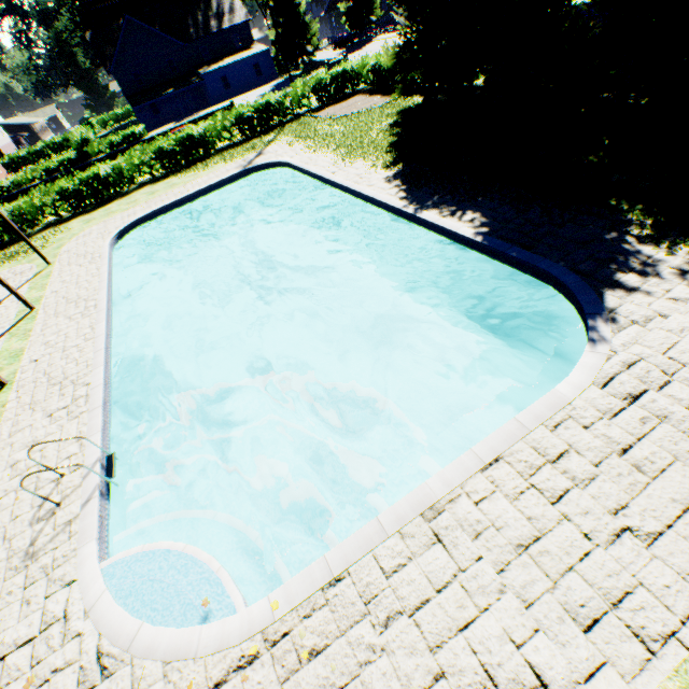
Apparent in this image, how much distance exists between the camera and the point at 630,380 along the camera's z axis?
5152 millimetres

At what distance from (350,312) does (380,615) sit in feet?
29.0

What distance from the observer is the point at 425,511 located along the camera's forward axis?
15.2 feet

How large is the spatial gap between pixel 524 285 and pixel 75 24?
287ft

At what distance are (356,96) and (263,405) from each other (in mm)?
26344

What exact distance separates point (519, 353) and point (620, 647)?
19.7ft

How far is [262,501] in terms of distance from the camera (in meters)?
6.22

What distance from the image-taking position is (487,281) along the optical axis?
9211 millimetres

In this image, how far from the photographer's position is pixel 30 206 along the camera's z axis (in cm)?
2162

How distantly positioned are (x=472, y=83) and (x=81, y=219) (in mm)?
24289

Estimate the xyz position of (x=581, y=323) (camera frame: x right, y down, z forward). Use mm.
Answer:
(4538, -401, 6586)

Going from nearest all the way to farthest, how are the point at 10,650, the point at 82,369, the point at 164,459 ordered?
the point at 10,650 → the point at 164,459 → the point at 82,369

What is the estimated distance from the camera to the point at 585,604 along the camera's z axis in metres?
3.61

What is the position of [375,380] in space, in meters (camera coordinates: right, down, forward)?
(0.82, 0.96, 9.18)

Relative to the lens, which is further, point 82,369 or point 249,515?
point 82,369

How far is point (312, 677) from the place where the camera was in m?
3.77

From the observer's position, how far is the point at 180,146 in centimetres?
2369

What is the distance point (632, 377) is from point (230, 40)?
65907 mm

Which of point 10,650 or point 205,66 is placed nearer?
point 10,650

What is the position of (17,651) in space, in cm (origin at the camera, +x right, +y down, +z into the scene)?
(-451, 424, 475)

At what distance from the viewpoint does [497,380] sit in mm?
8070

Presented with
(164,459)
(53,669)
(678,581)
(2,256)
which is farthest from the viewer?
(2,256)

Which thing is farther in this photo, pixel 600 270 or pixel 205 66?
pixel 205 66
